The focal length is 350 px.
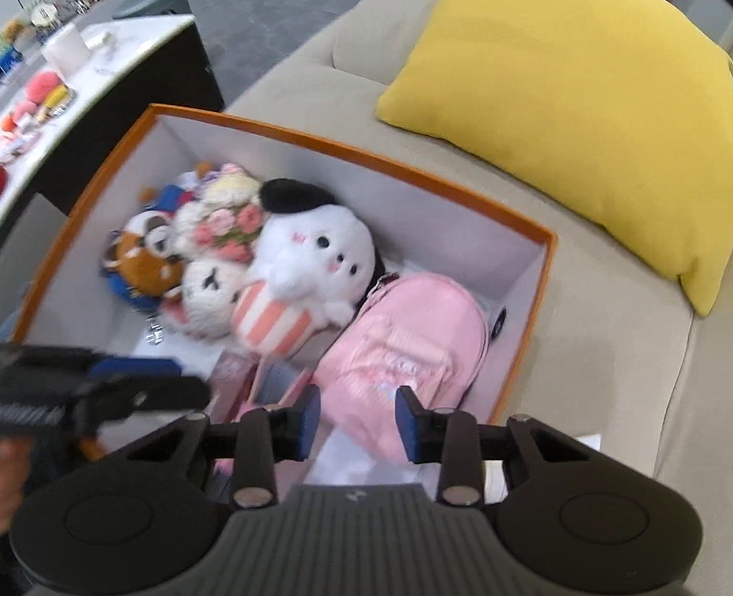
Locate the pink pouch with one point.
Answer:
(402, 350)

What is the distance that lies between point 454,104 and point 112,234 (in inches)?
10.89

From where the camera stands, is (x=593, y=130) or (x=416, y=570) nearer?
(x=416, y=570)

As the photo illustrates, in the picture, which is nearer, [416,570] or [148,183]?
[416,570]

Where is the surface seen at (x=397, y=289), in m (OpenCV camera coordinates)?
(0.018, -0.005, 0.207)

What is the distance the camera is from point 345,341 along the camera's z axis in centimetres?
19.5

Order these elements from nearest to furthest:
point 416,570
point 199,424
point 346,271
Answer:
point 416,570 → point 199,424 → point 346,271

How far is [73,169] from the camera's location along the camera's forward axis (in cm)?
44.6

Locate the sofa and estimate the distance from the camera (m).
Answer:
(577, 369), 0.222 m

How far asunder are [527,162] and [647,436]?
239 mm

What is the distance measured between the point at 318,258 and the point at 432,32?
0.788 ft

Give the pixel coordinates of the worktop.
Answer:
(127, 37)

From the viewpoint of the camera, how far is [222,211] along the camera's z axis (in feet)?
0.629

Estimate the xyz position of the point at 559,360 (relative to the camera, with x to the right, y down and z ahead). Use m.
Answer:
(0.136, 0.043, 0.225)

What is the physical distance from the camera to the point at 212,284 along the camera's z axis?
0.656 feet

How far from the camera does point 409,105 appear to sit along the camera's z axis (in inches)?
10.79

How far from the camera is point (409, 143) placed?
0.293 meters

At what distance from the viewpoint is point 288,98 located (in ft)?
1.095

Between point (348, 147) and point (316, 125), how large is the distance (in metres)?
0.183

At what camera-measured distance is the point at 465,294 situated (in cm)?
20.2

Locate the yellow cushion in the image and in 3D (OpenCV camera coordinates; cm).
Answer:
(577, 123), at (16.6, -13.9, 22.3)
